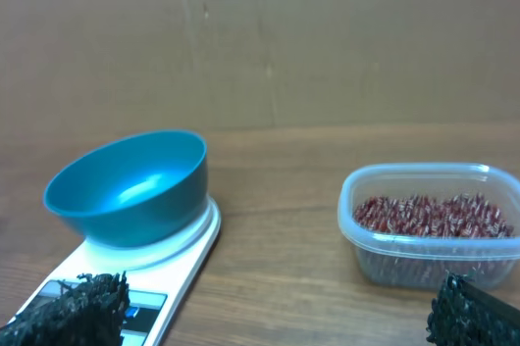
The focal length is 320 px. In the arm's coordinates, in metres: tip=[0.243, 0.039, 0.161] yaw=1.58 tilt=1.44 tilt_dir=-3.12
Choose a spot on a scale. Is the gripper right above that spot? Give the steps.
Scale: at (162, 265)
Going straight down, the gripper lands: below the picture
Error right in the picture ≈ -0.143 m
Error up in the picture ≈ 0.159 m
Picture right, in the arm's axes = (cos(yaw), sin(yaw)) = (cos(1.58), sin(1.58)) = (-0.009, 1.000)
Picture up, in the arm's axes = (-sin(yaw), cos(yaw)) = (-1.000, -0.009)
Move = error right × picture right + error up × picture up = -0.143 × (-0.009, 1.000) + 0.159 × (-1.000, -0.009) = (-0.158, -0.144) m
Target = tip + move = (0.243, 0.039) + (-0.158, -0.144) = (0.085, -0.105) m
Distance to move = √((-0.158)² + (-0.144)²) = 0.214 m
Lined up (within 0.02 m)? 0.214 ≥ 0.02, so no
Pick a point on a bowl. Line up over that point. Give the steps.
Bowl: at (127, 195)
Going straight down, the gripper lands: below the picture
Error right in the picture ≈ -0.218 m
Error up in the picture ≈ 0.262 m
Picture right, in the arm's axes = (cos(yaw), sin(yaw)) = (cos(1.58), sin(1.58)) = (-0.009, 1.000)
Picture up, in the arm's axes = (-sin(yaw), cos(yaw)) = (-1.000, -0.009)
Move = error right × picture right + error up × picture up = -0.218 × (-0.009, 1.000) + 0.262 × (-1.000, -0.009) = (-0.260, -0.220) m
Target = tip + move = (0.243, 0.039) + (-0.260, -0.220) = (-0.017, -0.181) m
Distance to move = √((-0.260)² + (-0.220)²) = 0.341 m
Lined up before moving (within 0.02 m)? 0.341 ≥ 0.02, so no
